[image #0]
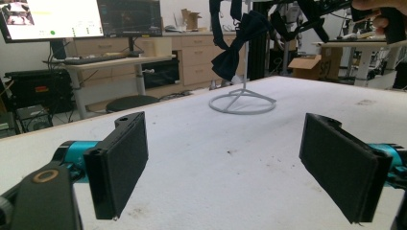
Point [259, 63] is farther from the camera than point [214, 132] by 1.26 m.
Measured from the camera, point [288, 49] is 3.53 m away.
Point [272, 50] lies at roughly 3.72 m from the camera.
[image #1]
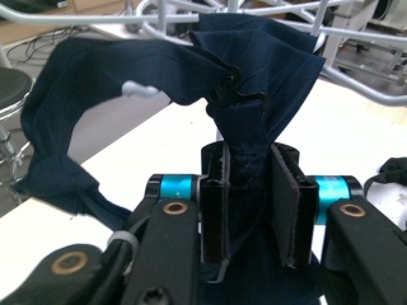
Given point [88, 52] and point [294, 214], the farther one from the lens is point [88, 52].
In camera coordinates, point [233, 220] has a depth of 0.09 m.
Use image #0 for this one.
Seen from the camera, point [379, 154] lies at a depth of 0.06 m.
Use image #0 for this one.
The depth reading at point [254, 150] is 0.26 m.
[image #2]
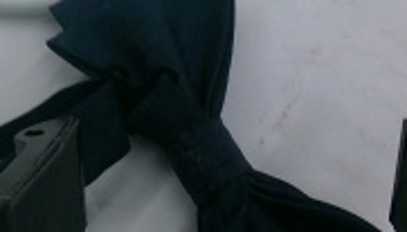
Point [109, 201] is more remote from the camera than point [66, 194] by 0.04 m.
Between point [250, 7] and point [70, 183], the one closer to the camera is point [70, 183].
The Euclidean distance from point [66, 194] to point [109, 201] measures 0.04 m.
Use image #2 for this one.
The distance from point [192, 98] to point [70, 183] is 0.04 m.
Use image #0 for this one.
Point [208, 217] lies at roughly 0.16 m from the camera.
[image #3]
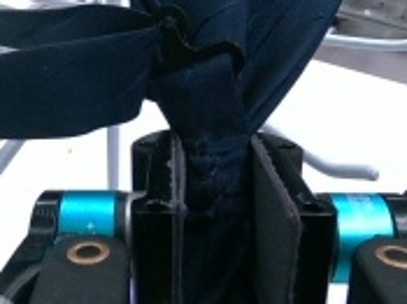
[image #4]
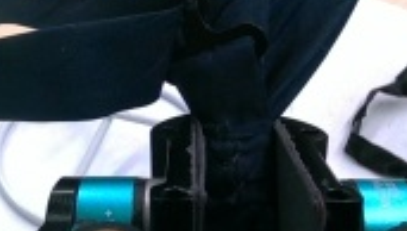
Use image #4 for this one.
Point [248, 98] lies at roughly 0.08 m from the camera.
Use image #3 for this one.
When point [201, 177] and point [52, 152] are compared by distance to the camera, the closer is point [201, 177].
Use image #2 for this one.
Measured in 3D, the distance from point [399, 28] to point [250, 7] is 0.05 m.
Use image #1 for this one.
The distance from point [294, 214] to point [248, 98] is 0.04 m.
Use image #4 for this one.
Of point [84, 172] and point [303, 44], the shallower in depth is point [303, 44].
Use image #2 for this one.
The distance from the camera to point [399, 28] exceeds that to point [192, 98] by 0.03 m.
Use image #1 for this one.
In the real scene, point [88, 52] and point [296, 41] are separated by 0.07 m, point to point.
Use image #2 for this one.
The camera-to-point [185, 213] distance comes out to 0.13 m.
